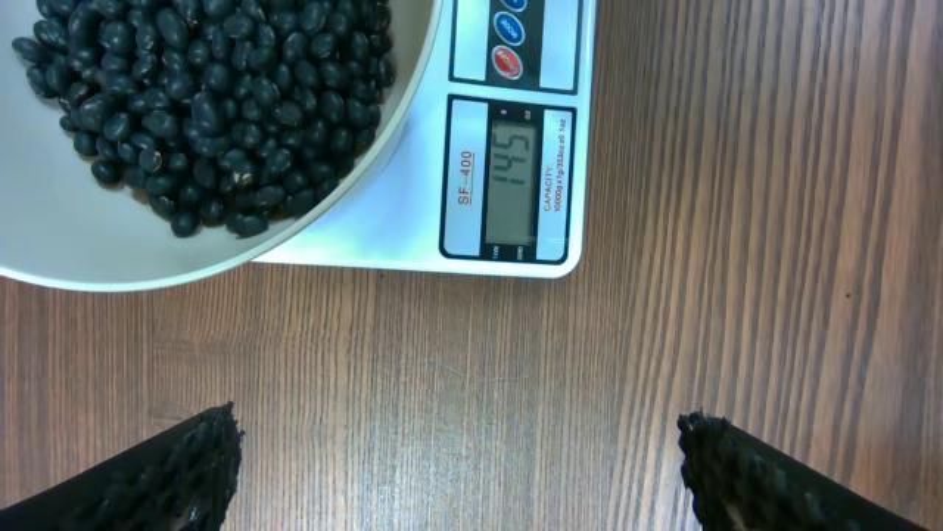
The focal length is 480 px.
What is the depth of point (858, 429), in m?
0.229
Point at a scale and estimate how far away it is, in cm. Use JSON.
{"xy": [469, 208], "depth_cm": 19.9}
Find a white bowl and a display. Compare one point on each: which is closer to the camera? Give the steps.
White bowl: pixel (86, 241), depth ≈ 14.6 cm
Display: pixel (509, 223), depth ≈ 20.2 cm
Comparison: 14.6 < 20.2
Closer to the camera: white bowl
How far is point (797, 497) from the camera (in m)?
0.067
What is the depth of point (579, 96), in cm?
20.4
